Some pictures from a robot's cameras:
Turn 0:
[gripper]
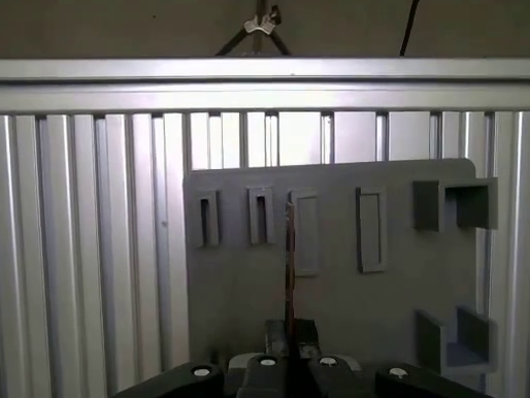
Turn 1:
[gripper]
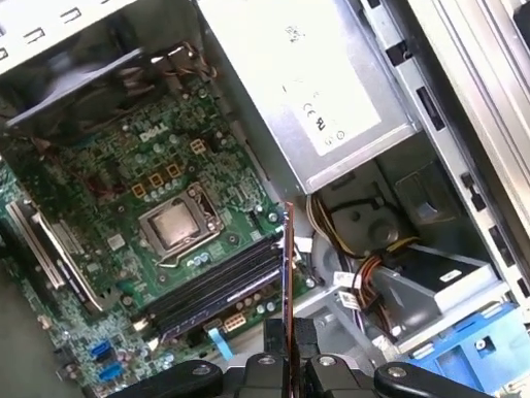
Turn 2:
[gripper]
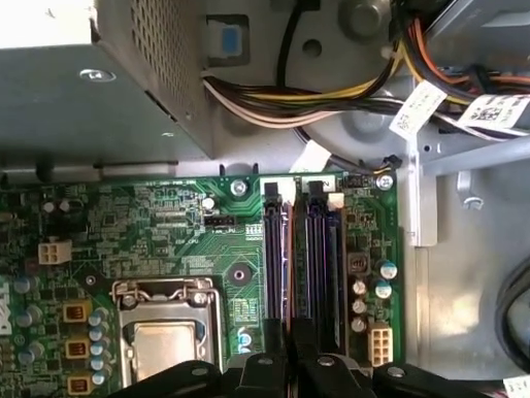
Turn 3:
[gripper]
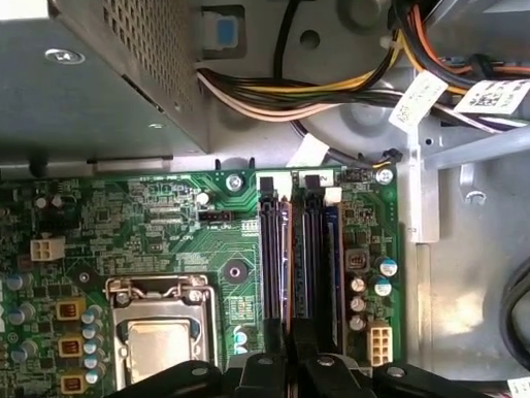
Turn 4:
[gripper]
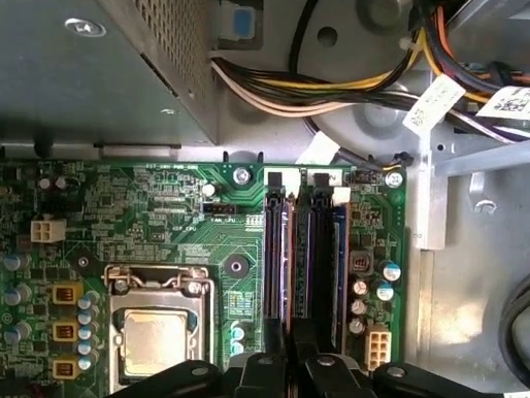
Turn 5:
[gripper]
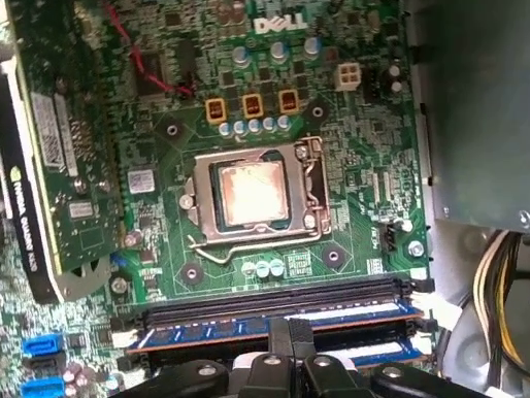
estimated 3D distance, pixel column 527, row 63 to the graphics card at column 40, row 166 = 16.9 cm
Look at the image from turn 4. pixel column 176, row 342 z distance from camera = 19.1 cm
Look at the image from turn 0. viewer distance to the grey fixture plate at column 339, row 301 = 28.6 cm
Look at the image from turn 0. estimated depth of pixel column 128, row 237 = 28.4 cm
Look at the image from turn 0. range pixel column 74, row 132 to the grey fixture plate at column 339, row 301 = 21.9 cm
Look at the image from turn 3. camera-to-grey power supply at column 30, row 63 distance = 7.2 cm
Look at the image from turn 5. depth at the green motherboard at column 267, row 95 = 21.1 cm
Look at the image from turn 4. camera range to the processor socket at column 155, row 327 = 19.0 cm
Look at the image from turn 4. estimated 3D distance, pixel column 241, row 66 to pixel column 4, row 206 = 13.3 cm
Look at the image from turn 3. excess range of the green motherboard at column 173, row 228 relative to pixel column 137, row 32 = 10.3 cm
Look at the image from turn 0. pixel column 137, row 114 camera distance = 28.2 cm
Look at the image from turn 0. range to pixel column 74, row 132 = 28.0 cm
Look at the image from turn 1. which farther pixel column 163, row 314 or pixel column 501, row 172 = Pixel column 163, row 314
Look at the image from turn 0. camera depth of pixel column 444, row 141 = 29.7 cm
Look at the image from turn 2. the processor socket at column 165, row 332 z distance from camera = 19.7 cm
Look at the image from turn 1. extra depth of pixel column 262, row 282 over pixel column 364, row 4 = 12.4 cm
